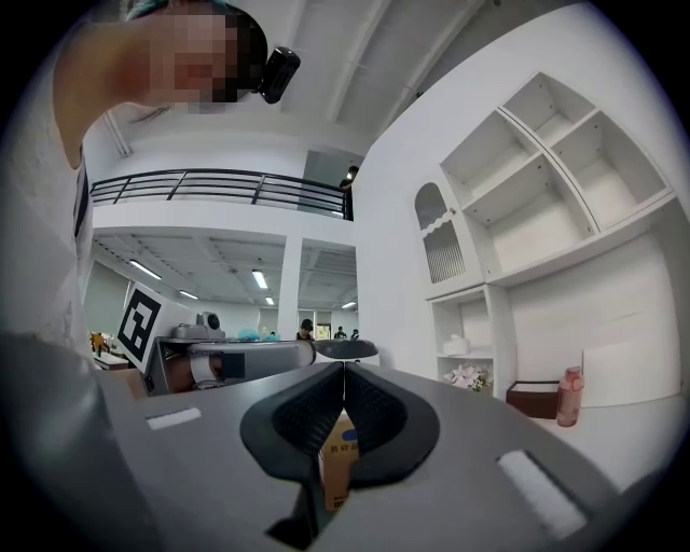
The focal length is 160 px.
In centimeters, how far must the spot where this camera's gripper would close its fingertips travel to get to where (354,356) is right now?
112.0

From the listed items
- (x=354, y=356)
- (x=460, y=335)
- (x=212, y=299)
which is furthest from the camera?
(x=212, y=299)

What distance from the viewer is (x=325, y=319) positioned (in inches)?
225.32

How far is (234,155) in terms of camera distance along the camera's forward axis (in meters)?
2.543

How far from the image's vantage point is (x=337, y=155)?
10.943 ft

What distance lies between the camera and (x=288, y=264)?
1.935 m

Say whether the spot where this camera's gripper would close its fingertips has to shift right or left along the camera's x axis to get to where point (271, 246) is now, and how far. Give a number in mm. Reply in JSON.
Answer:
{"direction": "left", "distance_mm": 1314}

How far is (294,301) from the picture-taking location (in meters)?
1.814

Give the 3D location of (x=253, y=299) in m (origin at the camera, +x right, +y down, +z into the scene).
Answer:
(-3.299, 0.793, 5.374)

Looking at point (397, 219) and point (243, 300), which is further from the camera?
point (243, 300)

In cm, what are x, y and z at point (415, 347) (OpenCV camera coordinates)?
(49.9, 50.5, 106.0)

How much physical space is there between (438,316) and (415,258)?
1.951 ft

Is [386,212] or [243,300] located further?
[243,300]

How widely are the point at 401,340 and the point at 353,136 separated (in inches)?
181.56

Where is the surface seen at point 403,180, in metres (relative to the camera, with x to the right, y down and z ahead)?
(0.545, -0.908, 1.352)

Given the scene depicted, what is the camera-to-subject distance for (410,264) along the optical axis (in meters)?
1.238

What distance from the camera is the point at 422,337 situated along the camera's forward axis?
1021mm

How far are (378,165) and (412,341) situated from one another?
208.2 cm

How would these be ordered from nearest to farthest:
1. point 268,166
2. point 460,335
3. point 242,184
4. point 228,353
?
point 228,353 < point 460,335 < point 242,184 < point 268,166

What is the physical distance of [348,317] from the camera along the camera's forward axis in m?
5.848

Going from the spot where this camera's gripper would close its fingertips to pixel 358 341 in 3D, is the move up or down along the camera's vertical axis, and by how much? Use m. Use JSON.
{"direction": "down", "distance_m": 0.445}

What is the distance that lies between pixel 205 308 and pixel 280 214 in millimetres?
5671

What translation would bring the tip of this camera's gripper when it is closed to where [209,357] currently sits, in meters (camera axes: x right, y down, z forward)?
(-0.105, 0.013, -0.004)

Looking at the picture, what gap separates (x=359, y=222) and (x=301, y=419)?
8.005 ft

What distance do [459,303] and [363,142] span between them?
4422 millimetres

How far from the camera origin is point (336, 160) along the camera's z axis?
3436 millimetres

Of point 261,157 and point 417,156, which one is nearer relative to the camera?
point 417,156
